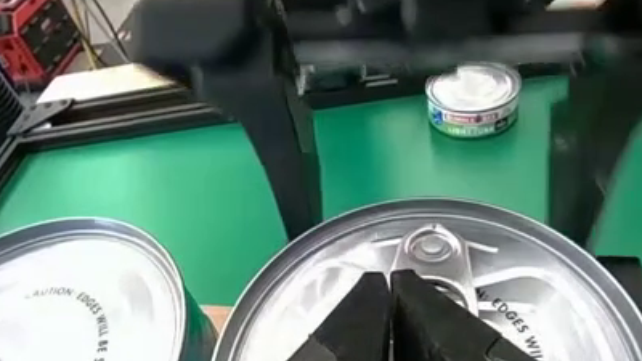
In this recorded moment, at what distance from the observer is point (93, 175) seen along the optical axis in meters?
0.424

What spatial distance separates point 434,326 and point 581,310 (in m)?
0.049

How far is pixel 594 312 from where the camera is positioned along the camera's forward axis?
106 mm

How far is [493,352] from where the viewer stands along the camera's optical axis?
6.8 cm

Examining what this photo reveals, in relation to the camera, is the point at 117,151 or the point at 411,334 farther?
the point at 117,151

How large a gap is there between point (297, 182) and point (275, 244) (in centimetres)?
20.3

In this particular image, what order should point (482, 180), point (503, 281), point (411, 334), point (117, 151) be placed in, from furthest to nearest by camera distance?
point (117, 151) → point (482, 180) → point (503, 281) → point (411, 334)

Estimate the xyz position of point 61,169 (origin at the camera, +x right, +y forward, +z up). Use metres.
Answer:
(-0.214, 0.439, 0.009)

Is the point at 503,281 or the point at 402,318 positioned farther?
the point at 503,281

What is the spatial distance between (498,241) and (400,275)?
32 mm

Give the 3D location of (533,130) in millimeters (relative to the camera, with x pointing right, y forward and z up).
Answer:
(151, 363, 35)

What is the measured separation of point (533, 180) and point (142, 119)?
0.317 meters

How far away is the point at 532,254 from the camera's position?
116 millimetres

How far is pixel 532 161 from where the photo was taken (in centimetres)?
34.6

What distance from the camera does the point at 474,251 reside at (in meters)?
0.121

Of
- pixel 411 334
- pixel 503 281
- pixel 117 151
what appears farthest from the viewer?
pixel 117 151

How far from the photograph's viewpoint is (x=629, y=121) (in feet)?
0.414

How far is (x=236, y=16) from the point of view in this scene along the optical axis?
12.9 cm

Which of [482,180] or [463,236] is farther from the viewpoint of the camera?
[482,180]

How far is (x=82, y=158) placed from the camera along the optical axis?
44.4cm

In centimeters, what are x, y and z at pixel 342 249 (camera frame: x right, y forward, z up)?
(0.6, 12.9, -1.7)

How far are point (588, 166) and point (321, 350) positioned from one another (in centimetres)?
9.7

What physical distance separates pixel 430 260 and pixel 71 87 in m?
0.491
